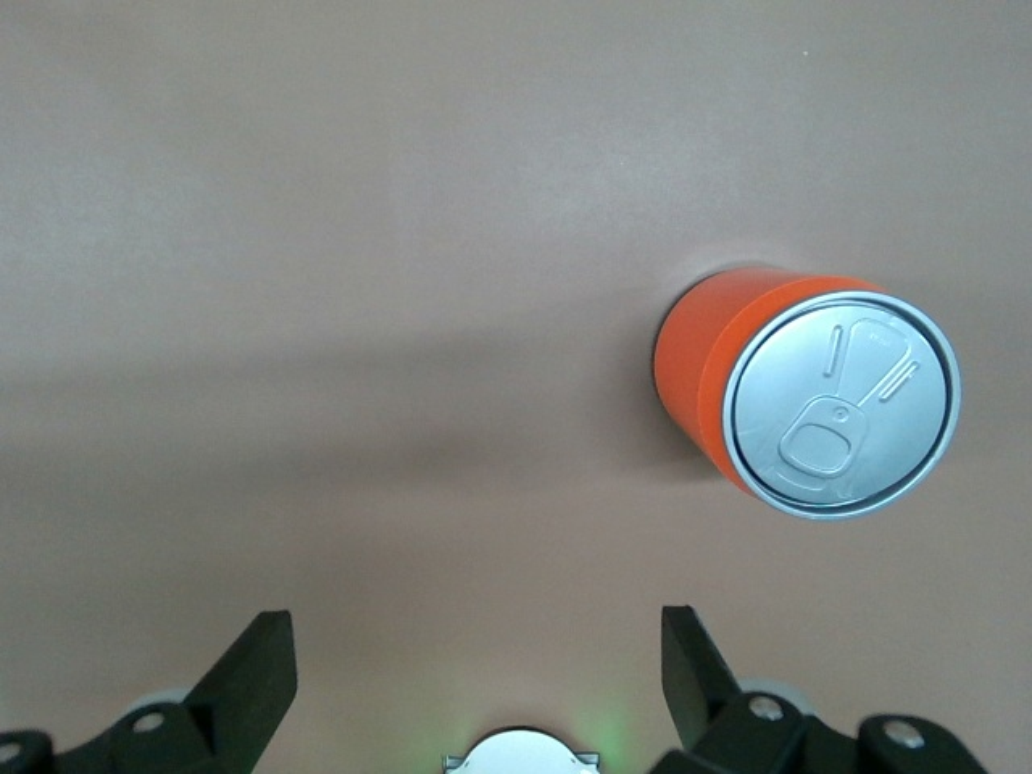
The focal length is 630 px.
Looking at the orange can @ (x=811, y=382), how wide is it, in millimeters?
175 mm

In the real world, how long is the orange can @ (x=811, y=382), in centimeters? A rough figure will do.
25 cm

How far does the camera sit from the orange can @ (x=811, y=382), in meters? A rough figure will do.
0.46 m

